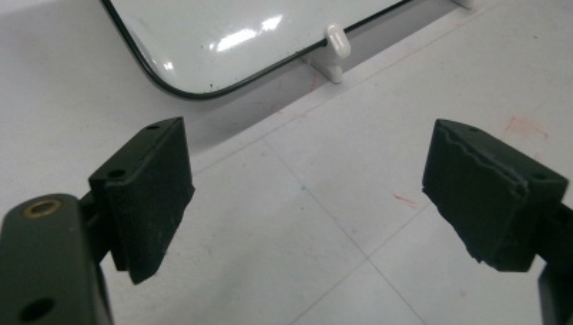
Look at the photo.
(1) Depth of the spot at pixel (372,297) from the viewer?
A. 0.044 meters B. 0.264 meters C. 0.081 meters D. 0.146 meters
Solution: D. 0.146 meters
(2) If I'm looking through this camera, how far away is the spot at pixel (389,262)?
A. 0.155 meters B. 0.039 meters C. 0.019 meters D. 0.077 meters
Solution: A. 0.155 meters
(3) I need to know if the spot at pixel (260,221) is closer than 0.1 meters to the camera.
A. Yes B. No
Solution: B. No
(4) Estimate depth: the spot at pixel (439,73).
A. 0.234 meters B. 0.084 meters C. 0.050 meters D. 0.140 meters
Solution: A. 0.234 meters
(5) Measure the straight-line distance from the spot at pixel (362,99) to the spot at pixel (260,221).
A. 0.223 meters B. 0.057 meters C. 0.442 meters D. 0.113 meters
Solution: D. 0.113 meters
